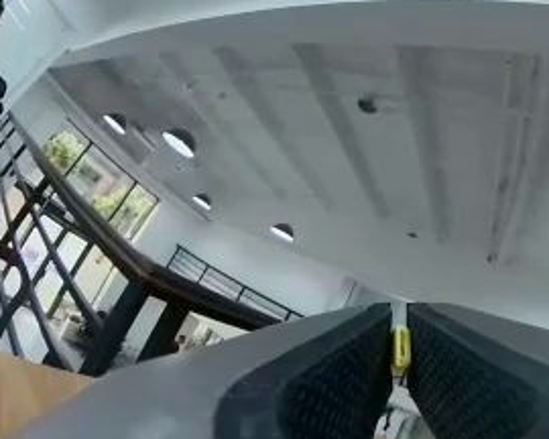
Roughly how far is the point at (367,248) from the point at (375,88) in the actual scene? [feet] Return JSON.
Answer:
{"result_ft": 14}
Checking: how far is the point at (452,151) from my camera right now? [feet] Return JSON.
Answer:
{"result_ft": 11}
In this picture, how far from the camera is the point at (259,149)? [feet] Return JSON.
Answer:
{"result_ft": 20}
Next, the distance between the point at (529,137) and the point at (452,151). [feet] Return JSON.
Answer:
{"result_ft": 4}
depth of the point at (379,53)
[feet] Return JSON.
Answer:
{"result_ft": 9}
what's the real distance the point at (379,53) to the point at (385,230)
[feet] Return JSON.
Answer:
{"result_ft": 15}
Could you figure out which of the point at (529,137) and the point at (375,88) is farther away? Return JSON.
Answer:
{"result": "point at (375,88)"}
